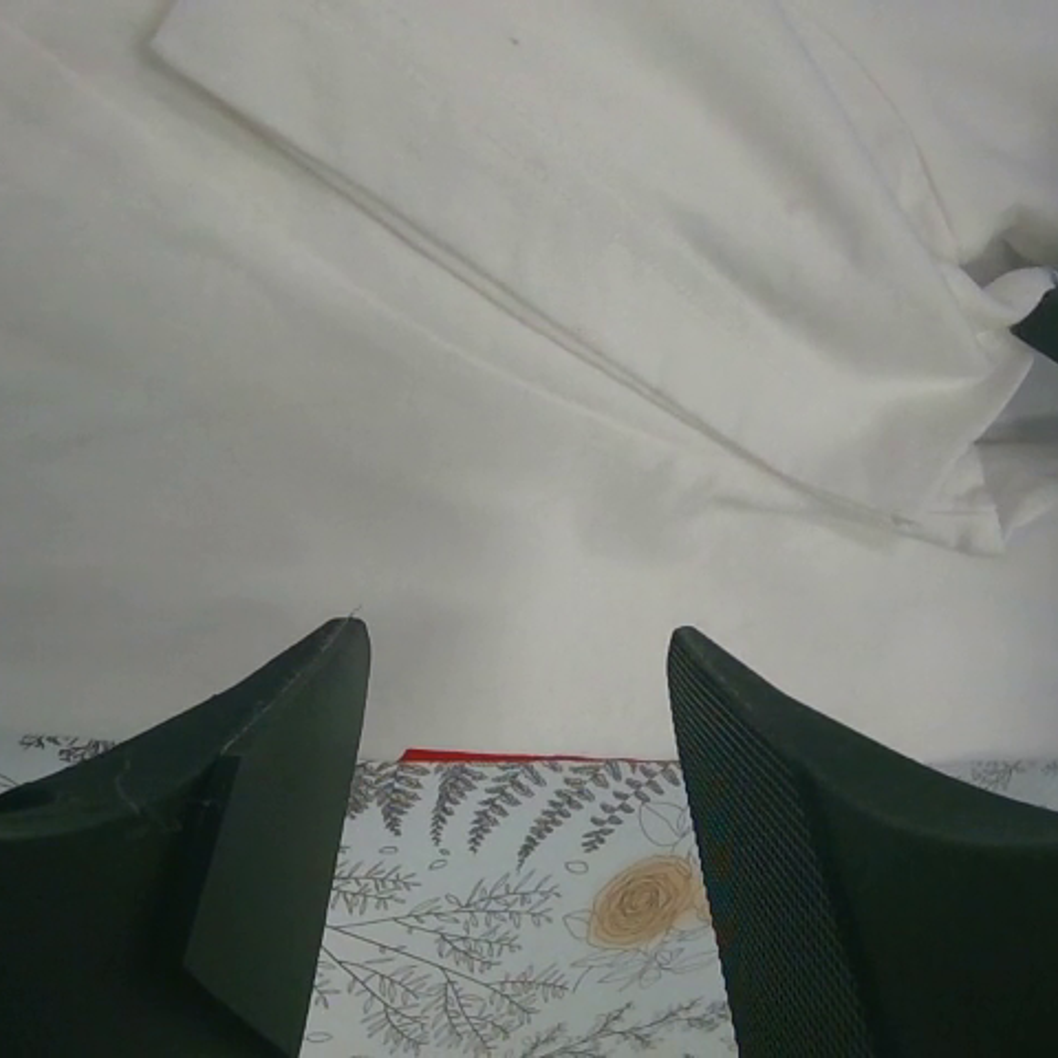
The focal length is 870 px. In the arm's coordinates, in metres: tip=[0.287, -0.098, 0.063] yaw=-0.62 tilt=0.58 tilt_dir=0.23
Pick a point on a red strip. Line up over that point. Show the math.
Red strip: at (514, 757)
Going straight down, the gripper lands at: (426, 530)
Offset right in the picture ≈ 0.021 m
Offset up in the picture ≈ -0.071 m
Picture right, in the arm's axes = (cos(yaw), sin(yaw)) = (cos(-0.62), sin(-0.62)) = (0.814, -0.581)
Picture up, in the arm's axes = (-sin(yaw), cos(yaw)) = (0.581, 0.814)
Move = offset right × picture right + offset up × picture up = 0.021 × (0.814, -0.581) + (-0.071) × (0.581, 0.814) = (-0.024, -0.070) m
Target = tip + move = (0.287, -0.098) + (-0.024, -0.070) = (0.263, -0.168) m
Distance to move = √((-0.024)² + (-0.070)²) = 0.074 m
Already lined up (within 0.02 m)? 0.074 ≥ 0.02, so no
